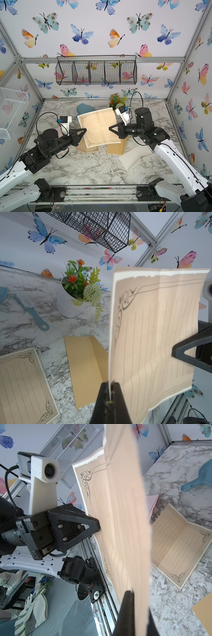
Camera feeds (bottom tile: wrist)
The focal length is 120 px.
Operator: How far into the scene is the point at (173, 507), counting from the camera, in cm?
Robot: About 37.7 cm.
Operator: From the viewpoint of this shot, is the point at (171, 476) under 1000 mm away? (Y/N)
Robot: Y
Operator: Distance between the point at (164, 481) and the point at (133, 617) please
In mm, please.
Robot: approx 618 mm
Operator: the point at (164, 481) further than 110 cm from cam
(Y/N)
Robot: N
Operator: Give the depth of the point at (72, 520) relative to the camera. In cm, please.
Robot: That's 19.7 cm.
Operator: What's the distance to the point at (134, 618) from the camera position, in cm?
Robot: Roughly 6.5 cm from the viewpoint.
